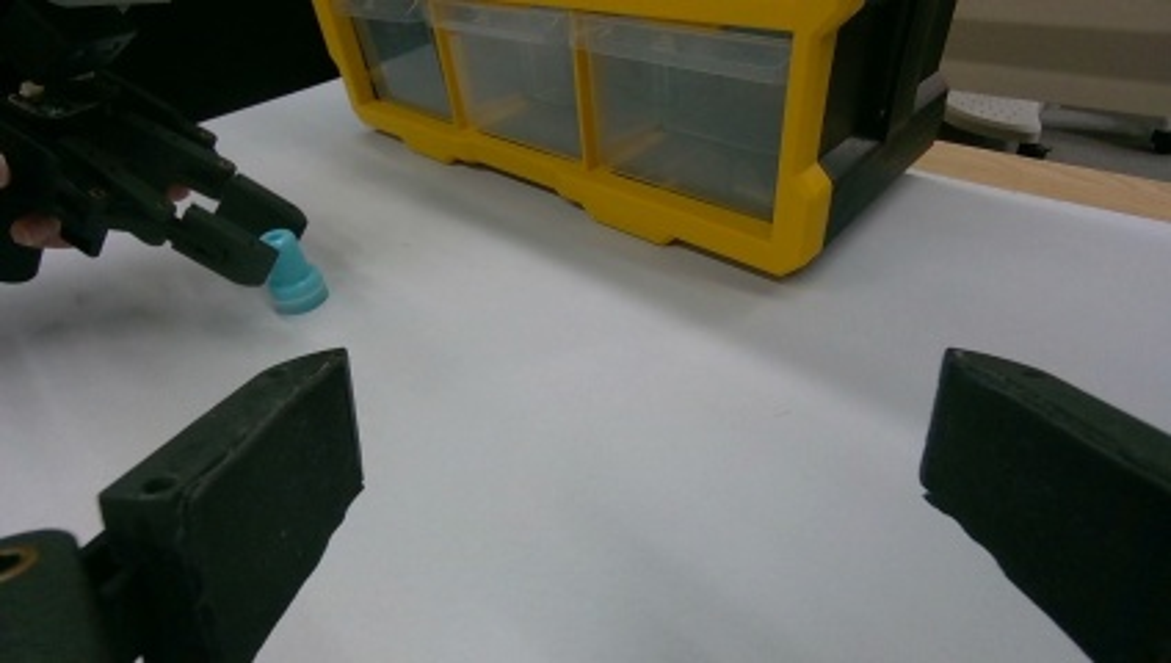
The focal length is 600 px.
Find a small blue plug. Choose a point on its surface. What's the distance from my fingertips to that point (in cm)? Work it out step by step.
Where the fingertips would meet: pixel (632, 366), depth ≈ 11.2 cm
Small blue plug: pixel (299, 291), depth ≈ 29.1 cm
Ahead = object depth - fingertip depth = 29.1 - 11.2 = 17.9 cm
Right of the fingertips ≈ -14.7 cm
Down from the fingertips ≈ -2.6 cm
Distance = sqrt(ahead^2 + right^2 + down^2) = sqrt(17.9^2 + (-14.7)^2 + (-2.6)^2) = 23.3 cm
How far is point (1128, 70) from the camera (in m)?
0.812
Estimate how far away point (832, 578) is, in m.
0.167
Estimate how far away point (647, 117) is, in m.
0.292
